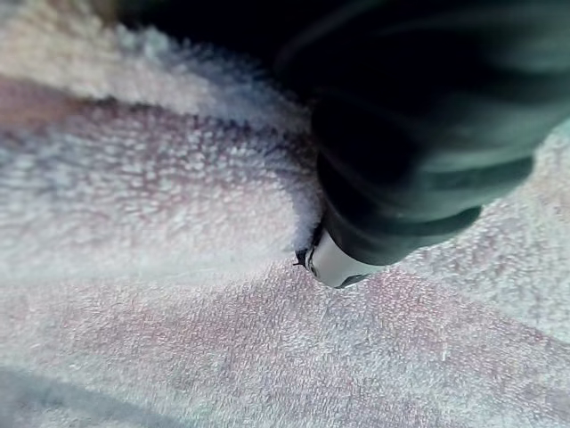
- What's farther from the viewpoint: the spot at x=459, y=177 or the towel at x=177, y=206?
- The towel at x=177, y=206.
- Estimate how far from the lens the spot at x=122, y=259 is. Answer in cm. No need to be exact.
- 9cm.
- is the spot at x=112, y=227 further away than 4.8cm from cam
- Yes.
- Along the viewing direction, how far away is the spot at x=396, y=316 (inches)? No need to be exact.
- 5in.
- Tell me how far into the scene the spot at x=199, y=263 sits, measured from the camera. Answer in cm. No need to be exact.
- 10cm.
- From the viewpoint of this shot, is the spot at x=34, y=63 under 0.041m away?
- No.
